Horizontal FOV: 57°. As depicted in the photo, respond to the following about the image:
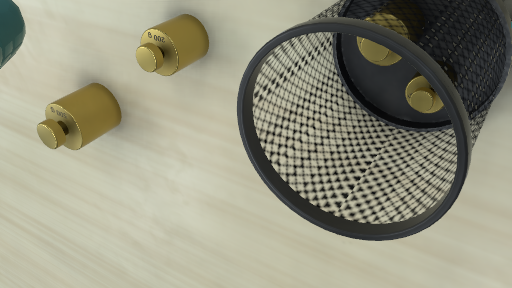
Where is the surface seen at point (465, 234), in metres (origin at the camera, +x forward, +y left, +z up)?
(0.264, -0.118, -0.051)

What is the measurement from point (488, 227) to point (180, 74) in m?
0.213

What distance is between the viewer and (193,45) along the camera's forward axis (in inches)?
11.19

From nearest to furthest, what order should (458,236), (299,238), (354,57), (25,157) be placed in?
1. (354,57)
2. (458,236)
3. (299,238)
4. (25,157)

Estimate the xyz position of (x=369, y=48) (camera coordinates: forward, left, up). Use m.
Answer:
(0.201, -0.049, 0.041)

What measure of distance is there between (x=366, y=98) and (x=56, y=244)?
485 mm

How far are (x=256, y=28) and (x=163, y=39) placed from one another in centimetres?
5.5

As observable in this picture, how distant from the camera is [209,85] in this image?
1.032ft

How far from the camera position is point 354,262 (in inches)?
12.67

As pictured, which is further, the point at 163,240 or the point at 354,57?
the point at 163,240

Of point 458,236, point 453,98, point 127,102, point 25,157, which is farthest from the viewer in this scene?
point 25,157

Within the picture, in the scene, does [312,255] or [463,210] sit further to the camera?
[312,255]

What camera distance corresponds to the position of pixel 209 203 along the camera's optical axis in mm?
378

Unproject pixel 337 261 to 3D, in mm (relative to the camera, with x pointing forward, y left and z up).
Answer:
(330, -57, -83)

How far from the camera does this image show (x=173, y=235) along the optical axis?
0.431 metres

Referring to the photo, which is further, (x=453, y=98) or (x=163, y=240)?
(x=163, y=240)

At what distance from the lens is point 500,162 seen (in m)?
0.233

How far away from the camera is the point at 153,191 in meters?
0.414

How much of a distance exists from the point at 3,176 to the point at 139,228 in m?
0.234

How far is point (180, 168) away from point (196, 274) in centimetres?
12.3

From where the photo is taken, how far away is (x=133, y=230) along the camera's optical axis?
467 mm

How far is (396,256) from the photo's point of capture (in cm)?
29.9

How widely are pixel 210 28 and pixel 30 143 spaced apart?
0.303 m
